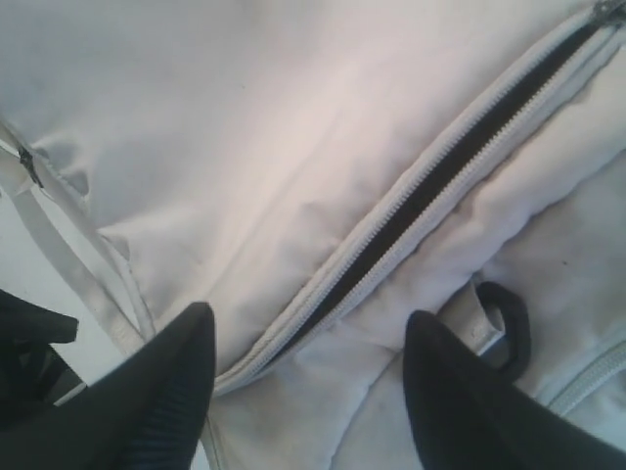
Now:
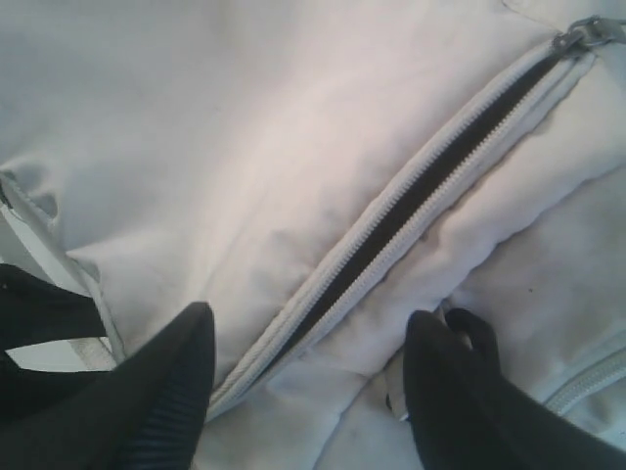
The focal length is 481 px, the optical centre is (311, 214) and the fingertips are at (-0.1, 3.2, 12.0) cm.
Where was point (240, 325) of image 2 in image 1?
[267, 295]
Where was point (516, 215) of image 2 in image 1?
[553, 186]
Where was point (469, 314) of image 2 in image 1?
[500, 288]
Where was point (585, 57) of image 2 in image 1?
out of view
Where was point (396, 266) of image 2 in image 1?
[429, 238]
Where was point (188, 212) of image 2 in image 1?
[215, 189]
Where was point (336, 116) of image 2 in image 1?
[367, 89]
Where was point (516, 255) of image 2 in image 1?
[551, 226]
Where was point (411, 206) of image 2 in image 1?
[445, 176]
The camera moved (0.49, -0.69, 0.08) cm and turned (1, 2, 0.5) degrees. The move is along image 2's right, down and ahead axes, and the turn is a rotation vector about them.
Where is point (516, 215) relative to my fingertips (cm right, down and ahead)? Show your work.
Same point in image 1: (553, 186)
Lens distortion: small
With the camera's turn undone = (553, 186) rotated by (-1, -2, -0.5) degrees = (532, 193)
Disparity in y = 193 − 215 = -22 px
Pixels from centre = 193 − 214 = -21 px
Depth = (focal length × move down − pixels from centre × move ahead) / disparity = (481 × (-0.69) − (-21) × 0.08) / (-22) = (-331.89 − (-1.68)) / (-22) = -330.21 / (-22) = 15.0 cm
Right of the camera = (x − centre x) × depth / focal length = (516 − 311) × 15.0 / 481 = 6.4 cm
Down from the camera = (y − centre y) × depth / focal length = (215 − 214) × 15.0 / 481 = 0.0 cm
Offset = (right, down, depth) − fingertips = (6.4, 0.0, 15.0) − (-0.1, 3.2, 12.0) = (6.5, -3.2, 3.0) cm
Between the fingers? no
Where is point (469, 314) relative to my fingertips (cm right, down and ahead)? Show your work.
Same point in image 1: (500, 288)
Lens distortion: small
With the camera's turn undone = (500, 288) rotated by (-1, -2, -0.5) degrees = (482, 294)
Disparity in y = 294 − 314 = -20 px
Pixels from centre = 294 − 214 = 80 px
Depth = (focal length × move down − pixels from centre × move ahead) / disparity = (481 × (-0.69) − 80 × 0.08) / (-20) = (-331.89 − 6.4) / (-20) = -338.29 / (-20) = 16.9 cm
Right of the camera = (x − centre x) × depth / focal length = (469 − 311) × 16.9 / 481 = 5.6 cm
Down from the camera = (y − centre y) × depth / focal length = (314 − 214) × 16.9 / 481 = 3.5 cm
Offset = (right, down, depth) − fingertips = (5.6, 3.5, 16.9) − (-0.1, 3.2, 12.0) = (5.7, 0.3, 4.9) cm
Between the fingers? no
